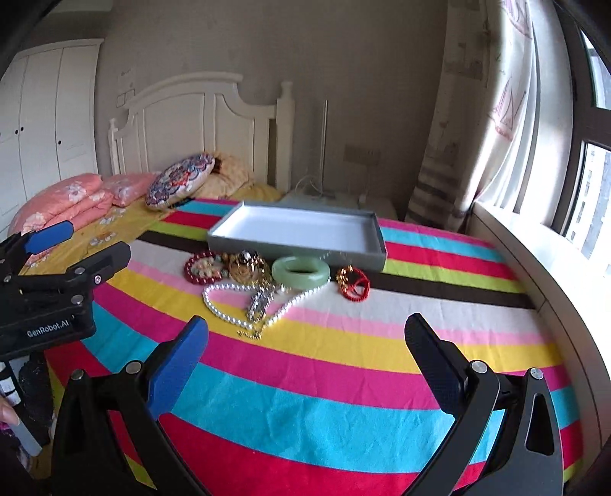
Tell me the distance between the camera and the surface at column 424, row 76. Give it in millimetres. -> 788
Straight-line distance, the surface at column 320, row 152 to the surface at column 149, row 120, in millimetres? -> 1198
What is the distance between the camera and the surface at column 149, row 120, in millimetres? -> 1140
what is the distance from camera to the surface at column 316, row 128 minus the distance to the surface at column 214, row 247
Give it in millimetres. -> 680
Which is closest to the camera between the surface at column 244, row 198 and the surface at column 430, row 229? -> surface at column 430, row 229
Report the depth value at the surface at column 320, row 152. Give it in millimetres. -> 1113
